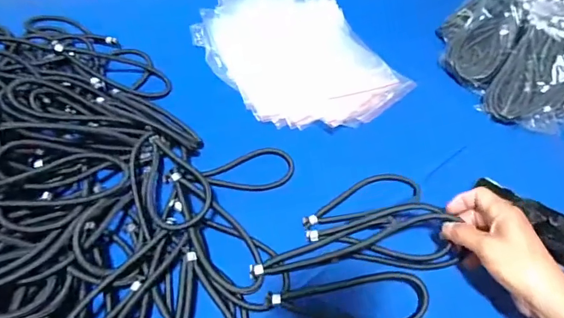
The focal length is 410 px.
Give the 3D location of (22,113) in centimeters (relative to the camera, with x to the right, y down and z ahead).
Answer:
(-31.1, -5.7, 52.2)

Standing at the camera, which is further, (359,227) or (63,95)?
(63,95)

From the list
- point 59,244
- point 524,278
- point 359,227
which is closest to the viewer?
point 524,278

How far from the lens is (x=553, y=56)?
0.591 m

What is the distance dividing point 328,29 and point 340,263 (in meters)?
0.431

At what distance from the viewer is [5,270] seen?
408mm

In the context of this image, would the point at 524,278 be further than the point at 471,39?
No

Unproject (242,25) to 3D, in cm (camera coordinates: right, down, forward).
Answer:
(-6.7, -23.5, 72.0)

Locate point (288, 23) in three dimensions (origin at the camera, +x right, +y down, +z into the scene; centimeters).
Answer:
(1.3, -24.6, 73.3)

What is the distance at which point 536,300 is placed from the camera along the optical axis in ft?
1.224

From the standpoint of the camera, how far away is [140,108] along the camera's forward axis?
0.619 m

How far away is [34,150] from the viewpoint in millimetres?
550

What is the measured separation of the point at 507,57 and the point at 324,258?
461mm

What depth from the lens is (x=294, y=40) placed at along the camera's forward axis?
2.372 feet

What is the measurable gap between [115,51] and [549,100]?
27.97 inches

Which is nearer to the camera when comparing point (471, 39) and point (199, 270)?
point (199, 270)

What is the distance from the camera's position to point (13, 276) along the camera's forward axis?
1.380 ft

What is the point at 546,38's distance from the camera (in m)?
0.590

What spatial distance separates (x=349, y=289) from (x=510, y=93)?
0.422m

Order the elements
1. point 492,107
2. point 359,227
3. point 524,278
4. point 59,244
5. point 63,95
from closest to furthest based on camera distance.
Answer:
point 524,278 < point 59,244 < point 359,227 < point 63,95 < point 492,107

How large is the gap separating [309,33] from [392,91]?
18.6cm

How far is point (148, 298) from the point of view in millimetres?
446

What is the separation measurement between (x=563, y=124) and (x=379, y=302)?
1.519ft
